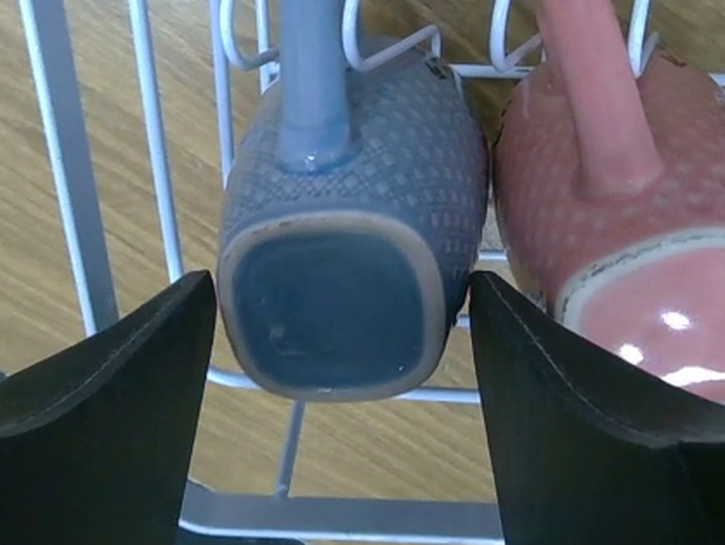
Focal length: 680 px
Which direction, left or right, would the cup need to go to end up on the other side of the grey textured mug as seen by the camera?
Left
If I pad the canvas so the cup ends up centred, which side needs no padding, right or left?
Left
